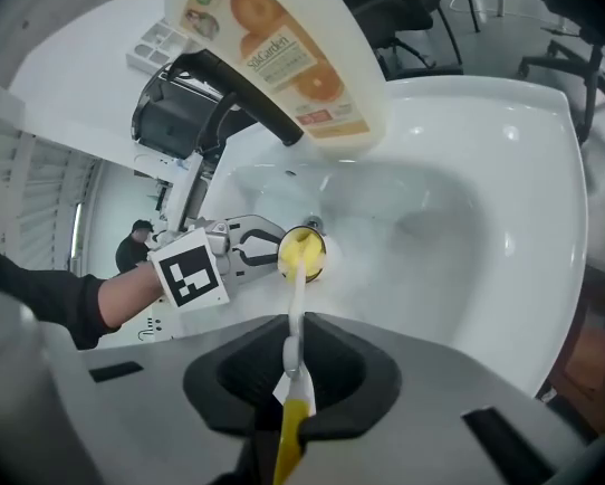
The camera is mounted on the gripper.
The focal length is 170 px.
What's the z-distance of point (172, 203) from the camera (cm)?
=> 99 centimetres
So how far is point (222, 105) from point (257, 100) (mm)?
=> 47 millimetres
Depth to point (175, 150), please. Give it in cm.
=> 126 centimetres
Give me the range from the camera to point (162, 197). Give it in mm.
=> 2045 millimetres
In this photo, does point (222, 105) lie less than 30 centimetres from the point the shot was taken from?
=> yep
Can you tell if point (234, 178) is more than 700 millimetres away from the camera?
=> nope
